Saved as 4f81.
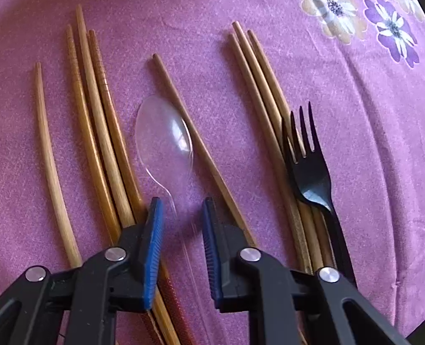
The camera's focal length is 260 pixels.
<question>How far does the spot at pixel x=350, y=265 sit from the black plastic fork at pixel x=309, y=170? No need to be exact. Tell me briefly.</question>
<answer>~7 cm</answer>
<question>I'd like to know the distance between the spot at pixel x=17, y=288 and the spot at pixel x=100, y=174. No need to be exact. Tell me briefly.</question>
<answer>~8 cm</answer>
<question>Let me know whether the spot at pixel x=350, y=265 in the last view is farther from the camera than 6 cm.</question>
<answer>Yes.</answer>
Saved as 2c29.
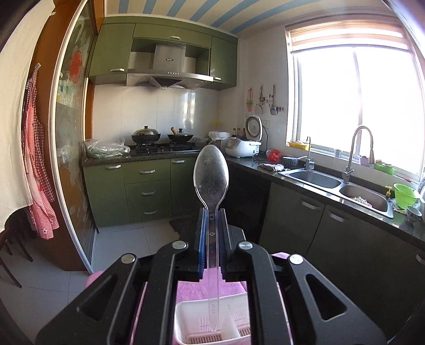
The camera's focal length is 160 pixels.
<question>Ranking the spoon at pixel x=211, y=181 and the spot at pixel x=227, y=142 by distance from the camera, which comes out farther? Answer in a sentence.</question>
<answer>I think the spot at pixel x=227, y=142.</answer>
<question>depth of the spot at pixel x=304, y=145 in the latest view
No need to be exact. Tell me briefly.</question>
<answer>126 cm, roughly.</answer>
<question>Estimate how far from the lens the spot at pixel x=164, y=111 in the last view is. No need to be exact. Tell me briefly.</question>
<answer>Looks like 190 cm.</answer>
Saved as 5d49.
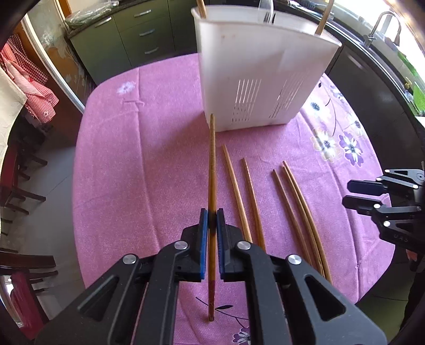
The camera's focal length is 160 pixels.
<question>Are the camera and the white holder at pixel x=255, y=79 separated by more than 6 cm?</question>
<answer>Yes.</answer>
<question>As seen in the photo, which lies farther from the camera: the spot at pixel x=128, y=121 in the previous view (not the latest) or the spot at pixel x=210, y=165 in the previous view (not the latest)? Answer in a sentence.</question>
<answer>The more distant is the spot at pixel x=128, y=121 in the previous view (not the latest).</answer>
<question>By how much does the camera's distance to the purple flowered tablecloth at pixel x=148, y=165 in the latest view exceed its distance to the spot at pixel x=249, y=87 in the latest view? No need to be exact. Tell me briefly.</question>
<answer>7 cm.</answer>
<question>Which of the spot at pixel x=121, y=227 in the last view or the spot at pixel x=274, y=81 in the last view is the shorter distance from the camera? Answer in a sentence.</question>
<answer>I'd say the spot at pixel x=274, y=81 in the last view.</answer>
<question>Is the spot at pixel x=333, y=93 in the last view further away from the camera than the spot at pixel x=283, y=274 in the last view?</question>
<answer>Yes.</answer>
